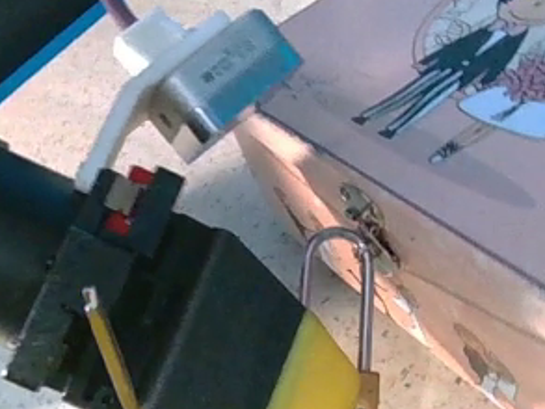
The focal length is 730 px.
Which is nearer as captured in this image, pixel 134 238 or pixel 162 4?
pixel 134 238

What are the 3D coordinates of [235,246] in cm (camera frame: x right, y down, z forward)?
(-1.1, 1.2, 20.8)

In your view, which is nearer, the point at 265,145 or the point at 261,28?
the point at 261,28

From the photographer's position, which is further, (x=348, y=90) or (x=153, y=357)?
(x=348, y=90)

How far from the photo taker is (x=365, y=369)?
250 millimetres

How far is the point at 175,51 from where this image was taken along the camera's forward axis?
0.215 metres

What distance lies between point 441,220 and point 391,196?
2.1 cm

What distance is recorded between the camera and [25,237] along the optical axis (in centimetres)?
19.4

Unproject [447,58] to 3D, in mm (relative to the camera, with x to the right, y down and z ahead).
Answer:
(61, -52, 275)

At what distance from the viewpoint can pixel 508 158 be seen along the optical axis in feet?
0.749

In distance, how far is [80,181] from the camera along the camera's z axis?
0.207m

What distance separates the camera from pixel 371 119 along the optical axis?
264 millimetres

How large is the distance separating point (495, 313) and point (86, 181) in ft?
0.401

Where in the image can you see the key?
[118, 387]

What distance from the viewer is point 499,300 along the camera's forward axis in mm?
211

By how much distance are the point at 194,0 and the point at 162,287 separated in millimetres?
481

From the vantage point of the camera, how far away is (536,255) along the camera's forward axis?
20.0 cm

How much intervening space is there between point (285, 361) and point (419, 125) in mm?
95
